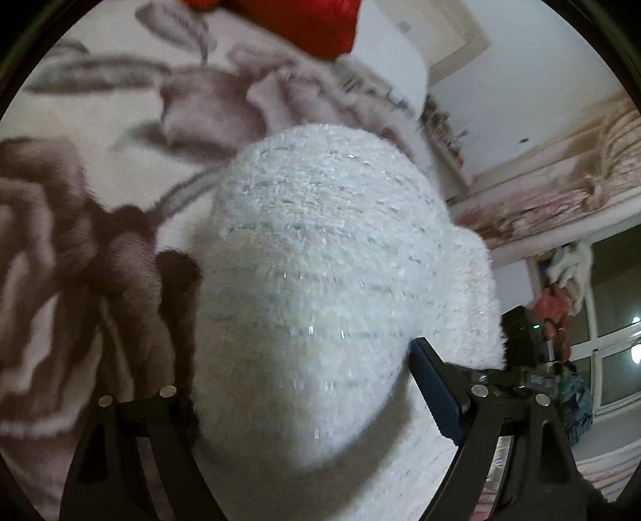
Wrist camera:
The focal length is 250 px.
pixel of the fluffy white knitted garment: (320, 280)
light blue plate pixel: not in frame
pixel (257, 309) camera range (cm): 8.2
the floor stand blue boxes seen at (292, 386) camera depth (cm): not found
